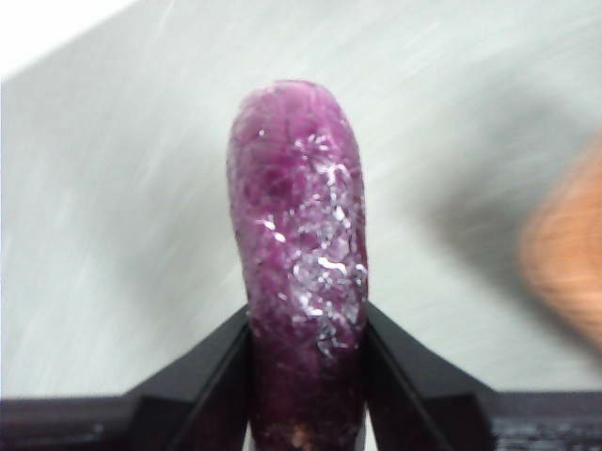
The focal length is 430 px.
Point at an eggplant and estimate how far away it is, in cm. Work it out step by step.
Location: (301, 255)
Edges: (243, 272), (366, 261)
Apparent size = sqrt((366 - 243)**2 + (272 - 261)**2) = 123 px
True size ~ 2.9 cm
Depth = focal length * true size / apparent size = 430 * 2.9 / 123 = 10.1 cm
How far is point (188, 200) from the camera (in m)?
0.434
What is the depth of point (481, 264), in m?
0.397
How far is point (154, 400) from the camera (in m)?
0.061
